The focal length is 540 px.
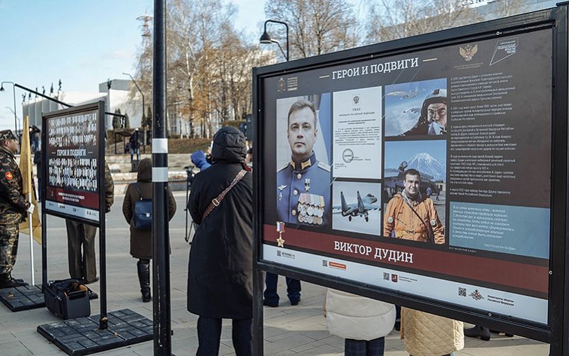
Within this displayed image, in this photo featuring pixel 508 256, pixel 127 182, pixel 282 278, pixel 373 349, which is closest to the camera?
pixel 508 256

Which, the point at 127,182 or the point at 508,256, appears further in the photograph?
the point at 127,182

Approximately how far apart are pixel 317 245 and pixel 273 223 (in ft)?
1.29

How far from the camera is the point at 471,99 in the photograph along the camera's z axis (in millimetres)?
2258

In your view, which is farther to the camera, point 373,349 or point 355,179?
point 373,349

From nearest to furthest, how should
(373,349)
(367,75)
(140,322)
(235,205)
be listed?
(367,75) < (373,349) < (235,205) < (140,322)

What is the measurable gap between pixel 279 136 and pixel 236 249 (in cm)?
110

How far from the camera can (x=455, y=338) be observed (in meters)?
3.57

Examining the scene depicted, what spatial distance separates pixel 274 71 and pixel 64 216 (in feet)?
13.4

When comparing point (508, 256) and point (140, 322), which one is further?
point (140, 322)

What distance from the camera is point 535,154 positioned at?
207cm

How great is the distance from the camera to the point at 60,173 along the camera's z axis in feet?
21.1

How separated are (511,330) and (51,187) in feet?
19.4

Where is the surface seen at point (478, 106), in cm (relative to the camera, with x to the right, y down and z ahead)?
(80, -29, 224)

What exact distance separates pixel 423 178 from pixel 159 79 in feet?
9.53

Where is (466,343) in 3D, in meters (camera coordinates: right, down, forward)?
(1.70, 1.55, 5.08)

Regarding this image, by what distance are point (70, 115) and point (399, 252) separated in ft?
15.6

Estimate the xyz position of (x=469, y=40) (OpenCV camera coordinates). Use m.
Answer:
(0.77, -0.57, 2.28)

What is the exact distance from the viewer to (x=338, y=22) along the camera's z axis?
125 ft

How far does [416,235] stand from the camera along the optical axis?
2.51m

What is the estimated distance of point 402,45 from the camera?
8.24 ft

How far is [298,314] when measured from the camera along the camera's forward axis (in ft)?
20.0

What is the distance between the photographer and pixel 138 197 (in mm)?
6656
